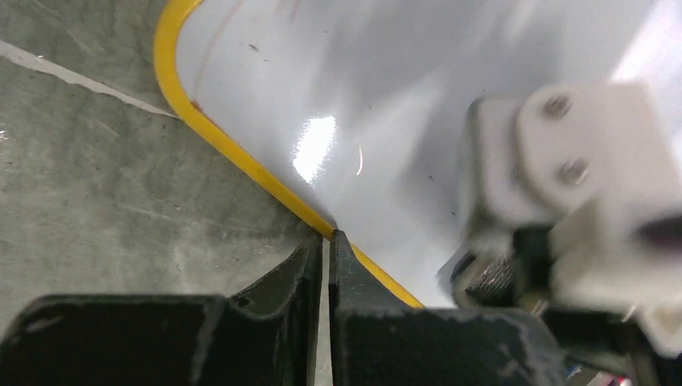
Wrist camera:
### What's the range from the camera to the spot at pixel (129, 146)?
About 11.0 centimetres

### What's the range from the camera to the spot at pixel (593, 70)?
About 16.4 centimetres

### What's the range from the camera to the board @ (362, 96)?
About 12.9 centimetres

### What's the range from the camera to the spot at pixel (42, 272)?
About 11.8 centimetres

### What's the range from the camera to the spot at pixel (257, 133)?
About 12.3 centimetres

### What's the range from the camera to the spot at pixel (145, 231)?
About 12.4 centimetres

